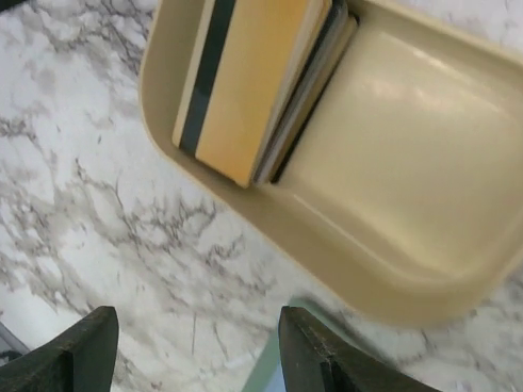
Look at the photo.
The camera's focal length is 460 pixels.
jaw tips to the smooth tan oval dish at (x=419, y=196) forward along the approach axis: 6.4 cm
required lateral move for the smooth tan oval dish: right
